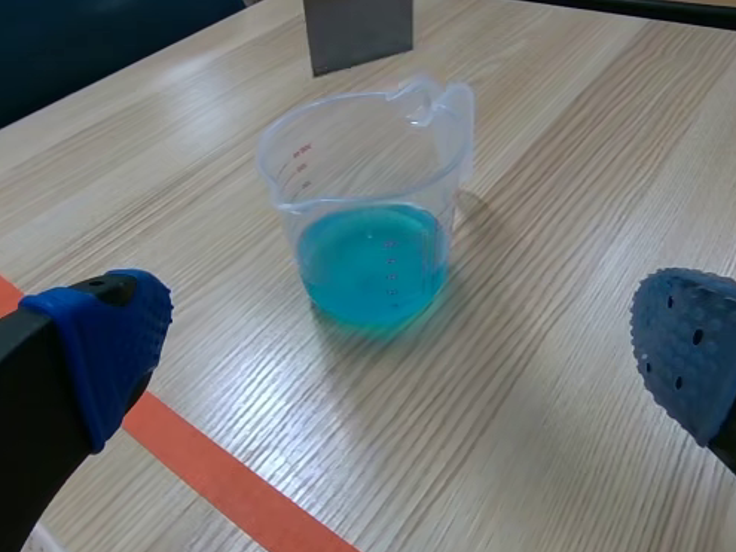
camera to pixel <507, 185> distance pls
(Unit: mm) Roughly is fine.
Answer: The picture puts pixel <507, 185> at a depth of 368 mm.
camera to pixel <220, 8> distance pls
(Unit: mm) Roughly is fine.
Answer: The picture puts pixel <220, 8> at a depth of 640 mm.
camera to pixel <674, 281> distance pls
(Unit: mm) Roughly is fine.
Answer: The picture puts pixel <674, 281> at a depth of 97 mm.
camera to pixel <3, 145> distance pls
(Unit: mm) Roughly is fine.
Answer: The picture puts pixel <3, 145> at a depth of 471 mm.
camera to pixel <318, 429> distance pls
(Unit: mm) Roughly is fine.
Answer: The picture puts pixel <318, 429> at a depth of 253 mm.
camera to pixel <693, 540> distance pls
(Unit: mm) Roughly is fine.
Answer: The picture puts pixel <693, 540> at a depth of 207 mm.
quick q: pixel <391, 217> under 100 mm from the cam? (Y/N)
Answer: N.
